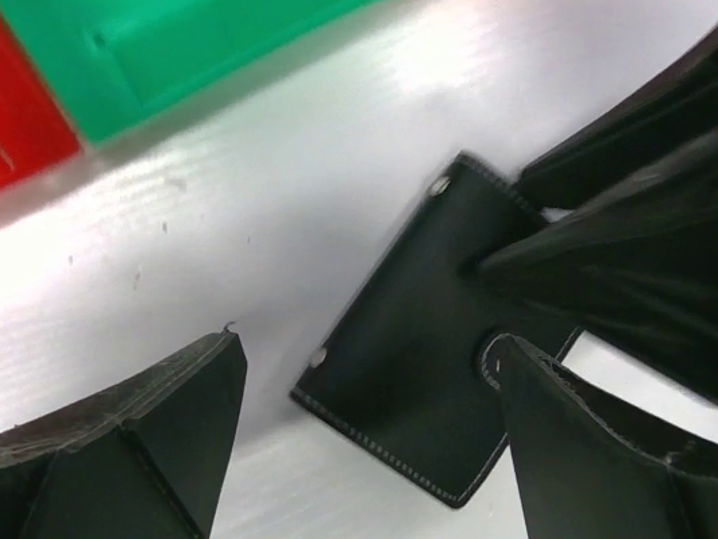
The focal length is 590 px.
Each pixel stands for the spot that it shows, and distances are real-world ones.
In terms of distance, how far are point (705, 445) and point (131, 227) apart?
160mm

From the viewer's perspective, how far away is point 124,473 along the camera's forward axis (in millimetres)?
86

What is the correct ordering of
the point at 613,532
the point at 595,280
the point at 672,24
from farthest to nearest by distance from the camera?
1. the point at 672,24
2. the point at 595,280
3. the point at 613,532

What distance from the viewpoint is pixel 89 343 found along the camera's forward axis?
7.01 inches

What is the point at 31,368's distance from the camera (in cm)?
17.3

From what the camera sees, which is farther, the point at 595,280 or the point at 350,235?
the point at 350,235

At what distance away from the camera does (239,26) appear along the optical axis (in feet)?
0.496

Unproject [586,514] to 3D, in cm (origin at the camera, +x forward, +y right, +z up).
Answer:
(8.0, 3.2, -3.5)

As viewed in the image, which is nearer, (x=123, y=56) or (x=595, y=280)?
(x=123, y=56)

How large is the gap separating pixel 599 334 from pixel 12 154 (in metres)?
0.159

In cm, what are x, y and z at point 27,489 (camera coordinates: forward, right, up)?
(6.4, -3.6, -2.4)

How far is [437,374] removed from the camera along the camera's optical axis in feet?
0.671

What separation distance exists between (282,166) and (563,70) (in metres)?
0.120

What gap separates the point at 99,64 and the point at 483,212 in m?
0.128

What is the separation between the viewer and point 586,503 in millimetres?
80

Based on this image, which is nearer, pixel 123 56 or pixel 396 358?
pixel 123 56

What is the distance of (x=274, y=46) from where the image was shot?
0.162 metres

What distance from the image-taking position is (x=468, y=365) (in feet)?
0.680

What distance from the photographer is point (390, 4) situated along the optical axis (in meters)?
0.203

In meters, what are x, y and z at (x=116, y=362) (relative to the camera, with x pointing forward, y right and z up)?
(0.181, -0.073, -0.028)

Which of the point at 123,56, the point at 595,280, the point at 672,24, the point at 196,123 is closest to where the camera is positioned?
the point at 123,56

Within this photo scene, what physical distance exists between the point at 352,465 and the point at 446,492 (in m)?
0.035
